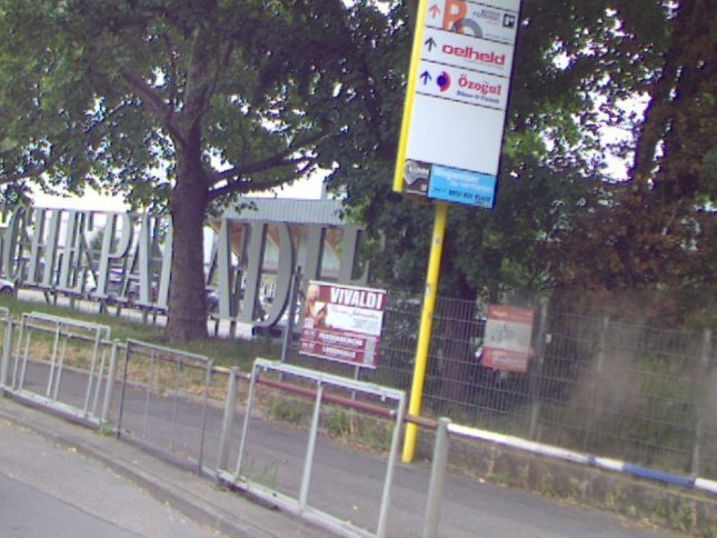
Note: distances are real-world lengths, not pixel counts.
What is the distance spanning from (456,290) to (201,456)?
5.29 m

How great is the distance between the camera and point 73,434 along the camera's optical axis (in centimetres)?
1065

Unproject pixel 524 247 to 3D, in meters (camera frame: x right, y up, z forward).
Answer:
(2.19, 0.30, 15.62)

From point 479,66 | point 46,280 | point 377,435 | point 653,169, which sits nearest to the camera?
point 479,66

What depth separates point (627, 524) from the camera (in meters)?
9.80

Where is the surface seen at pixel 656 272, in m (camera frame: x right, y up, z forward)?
(3.08, -0.04, 12.35)

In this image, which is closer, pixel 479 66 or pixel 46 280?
pixel 479 66

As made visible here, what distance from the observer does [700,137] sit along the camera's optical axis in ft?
46.3

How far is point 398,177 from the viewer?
526 inches

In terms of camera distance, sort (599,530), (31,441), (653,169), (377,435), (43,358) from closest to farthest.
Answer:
(599,530) < (31,441) < (377,435) < (653,169) < (43,358)

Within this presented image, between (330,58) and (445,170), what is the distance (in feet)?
13.0

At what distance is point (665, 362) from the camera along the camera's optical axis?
10.2m

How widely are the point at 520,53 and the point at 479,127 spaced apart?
166cm

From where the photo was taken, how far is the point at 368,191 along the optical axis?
532 inches

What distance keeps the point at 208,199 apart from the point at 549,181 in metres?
8.70

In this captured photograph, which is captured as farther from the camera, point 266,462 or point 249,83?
point 249,83

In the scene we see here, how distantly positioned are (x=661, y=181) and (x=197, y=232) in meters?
8.95

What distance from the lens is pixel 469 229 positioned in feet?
43.2

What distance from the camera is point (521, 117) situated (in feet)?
43.1

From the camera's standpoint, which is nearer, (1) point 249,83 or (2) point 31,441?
(2) point 31,441

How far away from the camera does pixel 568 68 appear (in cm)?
1514

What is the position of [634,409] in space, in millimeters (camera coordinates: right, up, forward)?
(2396, -1200, 10367)

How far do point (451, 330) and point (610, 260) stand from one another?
2.15 m
